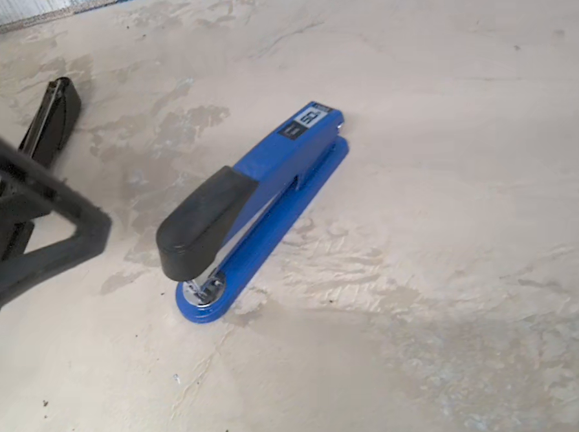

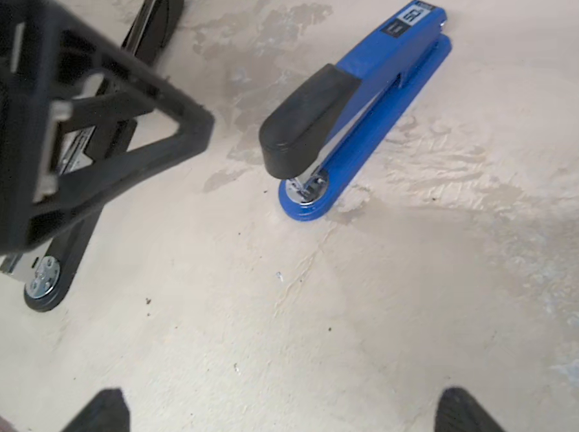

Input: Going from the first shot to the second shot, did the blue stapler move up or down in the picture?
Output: Up.
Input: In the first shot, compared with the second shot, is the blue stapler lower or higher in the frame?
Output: Lower.
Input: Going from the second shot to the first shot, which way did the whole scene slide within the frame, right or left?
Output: Left.
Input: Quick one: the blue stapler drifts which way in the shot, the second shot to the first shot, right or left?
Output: Left.
